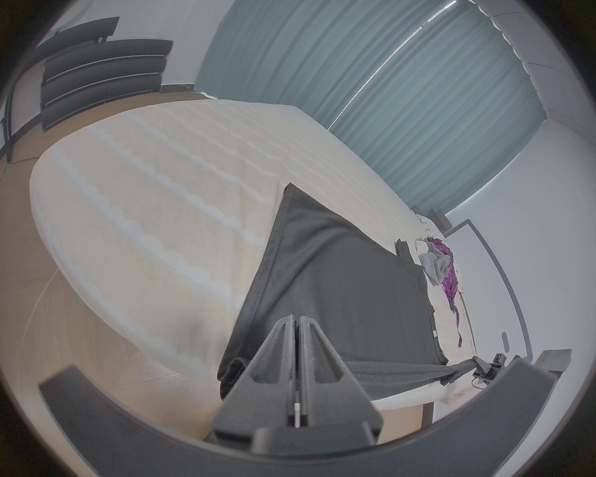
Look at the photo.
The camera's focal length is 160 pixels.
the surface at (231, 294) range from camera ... 5.9 inches
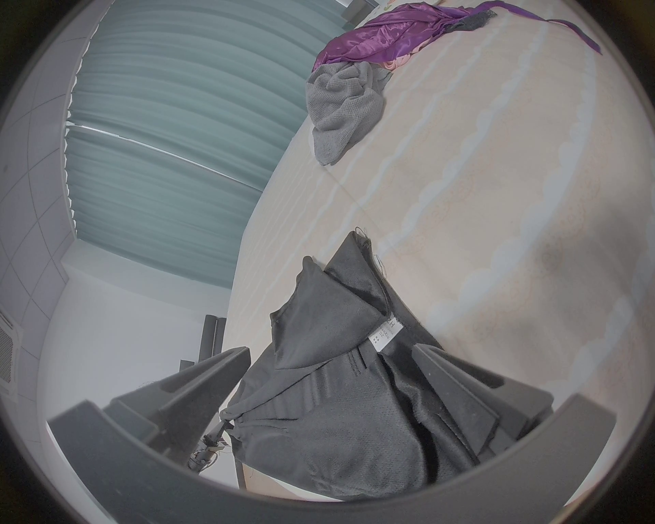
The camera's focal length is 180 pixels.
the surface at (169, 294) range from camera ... 71.8 inches
